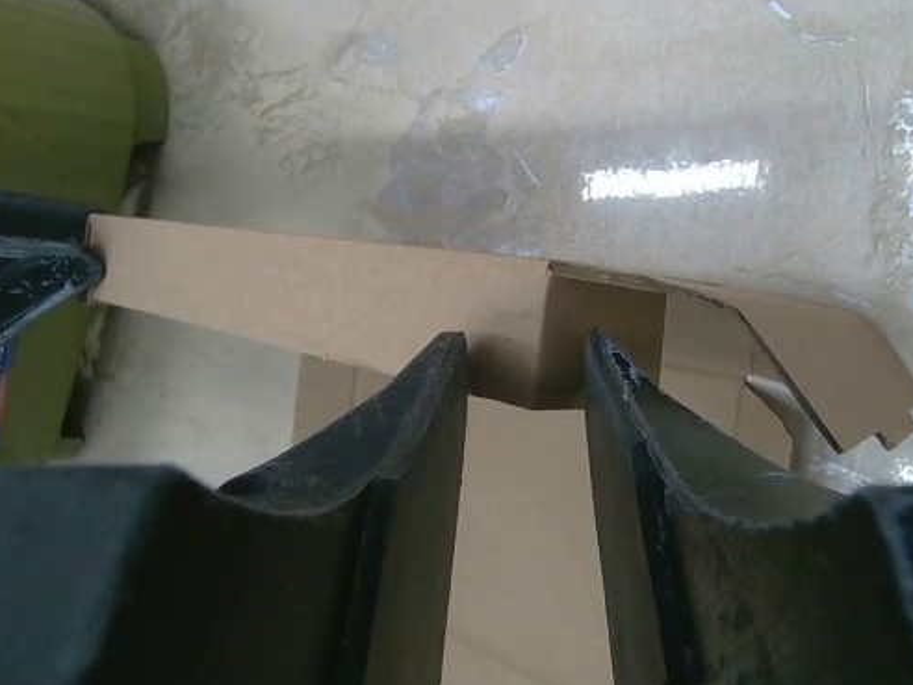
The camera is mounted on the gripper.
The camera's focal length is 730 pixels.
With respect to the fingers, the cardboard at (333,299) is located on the left.
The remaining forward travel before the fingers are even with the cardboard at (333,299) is 2.5 centimeters.
